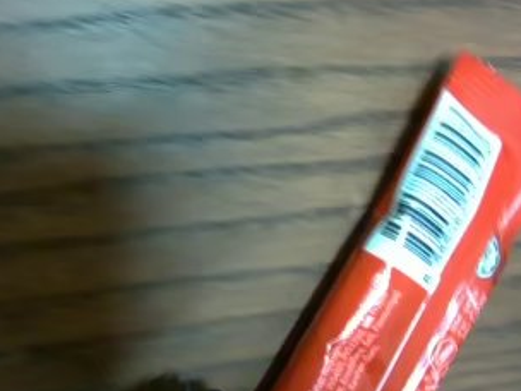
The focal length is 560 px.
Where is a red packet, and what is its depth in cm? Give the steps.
Location: (494, 156)
Edges: (347, 263), (465, 333)
Apparent span = √((465 - 347)² + (333 - 263)²) = 137 px
Actual span ≈ 2.6 cm
Depth = focal length × actual span / apparent span = 560 × 2.6 / 137 = 10.6 cm
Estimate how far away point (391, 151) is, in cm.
10.6
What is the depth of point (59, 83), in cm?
8.8
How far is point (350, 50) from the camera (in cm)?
10.2
